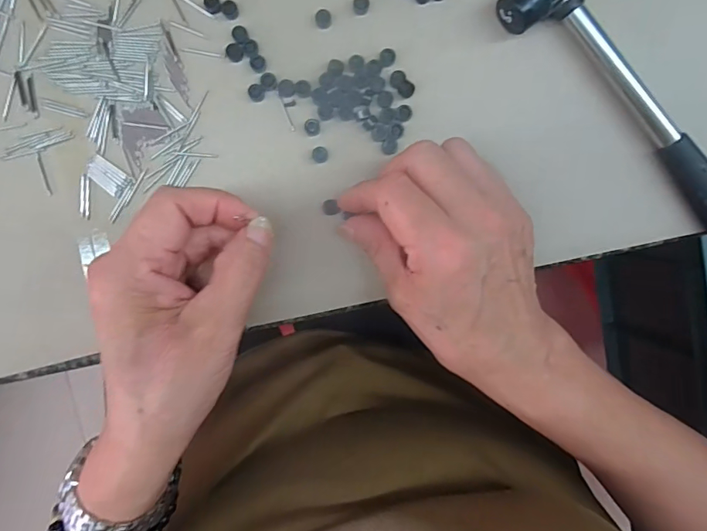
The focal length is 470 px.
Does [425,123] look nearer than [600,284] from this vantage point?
Yes

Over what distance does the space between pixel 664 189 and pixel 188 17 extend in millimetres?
285

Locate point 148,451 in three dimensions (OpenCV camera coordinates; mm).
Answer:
(-87, 79, 200)

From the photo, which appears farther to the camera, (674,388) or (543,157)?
(674,388)

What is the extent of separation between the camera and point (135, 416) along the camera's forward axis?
19.3 cm

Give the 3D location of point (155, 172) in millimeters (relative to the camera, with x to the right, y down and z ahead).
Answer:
(-111, -52, 256)

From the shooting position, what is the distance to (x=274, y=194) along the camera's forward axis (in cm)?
26.5

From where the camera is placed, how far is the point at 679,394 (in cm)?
50.9

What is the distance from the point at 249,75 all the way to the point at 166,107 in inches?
1.94

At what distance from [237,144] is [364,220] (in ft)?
0.278

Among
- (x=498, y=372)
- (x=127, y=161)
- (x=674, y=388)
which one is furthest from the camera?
(x=674, y=388)

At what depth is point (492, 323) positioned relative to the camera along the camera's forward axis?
0.221 meters

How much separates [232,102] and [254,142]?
0.025 m

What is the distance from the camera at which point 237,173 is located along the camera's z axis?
0.856 feet

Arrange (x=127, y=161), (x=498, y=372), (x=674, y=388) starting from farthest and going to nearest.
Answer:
(x=674, y=388) → (x=127, y=161) → (x=498, y=372)

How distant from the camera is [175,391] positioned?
0.196m

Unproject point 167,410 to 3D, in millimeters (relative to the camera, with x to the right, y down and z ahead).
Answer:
(-78, 60, 196)

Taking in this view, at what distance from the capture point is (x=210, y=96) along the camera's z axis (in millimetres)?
254

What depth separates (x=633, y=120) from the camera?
0.259 m

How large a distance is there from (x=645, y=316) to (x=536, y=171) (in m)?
0.349

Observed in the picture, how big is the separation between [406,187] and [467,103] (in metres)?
0.077

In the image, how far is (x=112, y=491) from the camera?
0.210 metres
